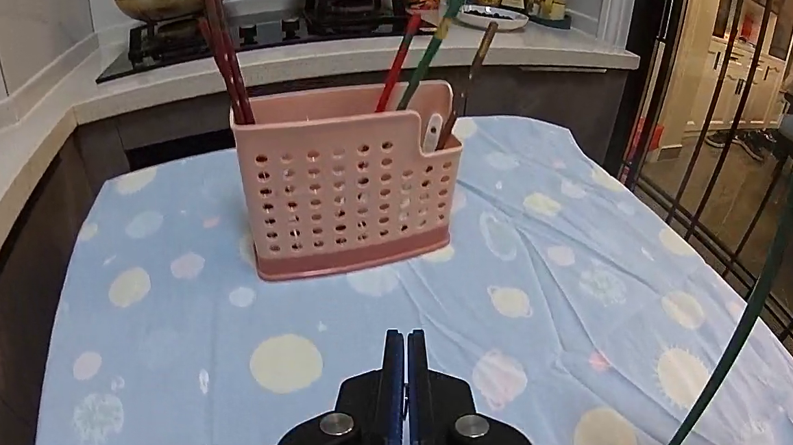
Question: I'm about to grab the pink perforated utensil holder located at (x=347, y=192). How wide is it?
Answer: Around 17.7 centimetres

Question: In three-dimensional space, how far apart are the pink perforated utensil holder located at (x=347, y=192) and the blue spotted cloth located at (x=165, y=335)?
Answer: Around 19.2 centimetres

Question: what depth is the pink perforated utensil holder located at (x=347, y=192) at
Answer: Around 32.6 centimetres

